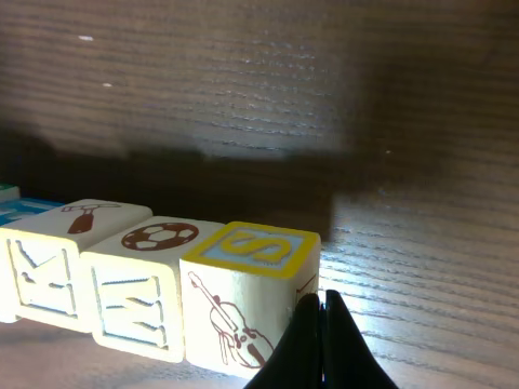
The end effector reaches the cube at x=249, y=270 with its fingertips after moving 0.6 inches left, 0.7 inches up and 0.1 inches back.
